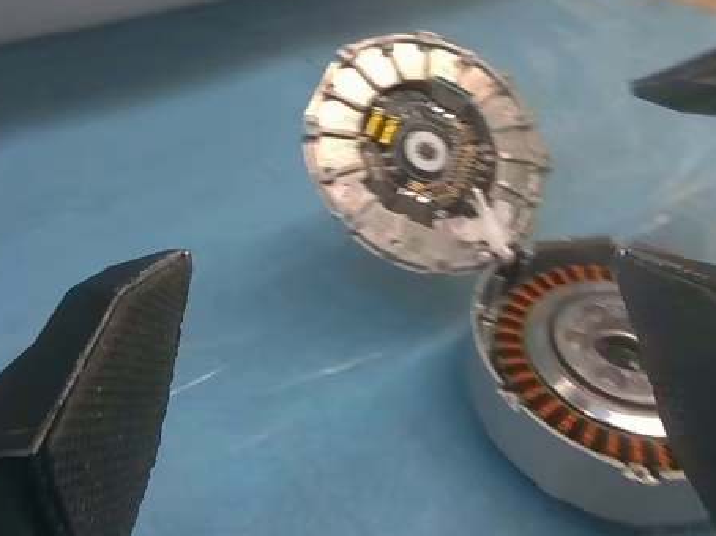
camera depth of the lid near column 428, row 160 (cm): 19
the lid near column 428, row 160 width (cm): 8
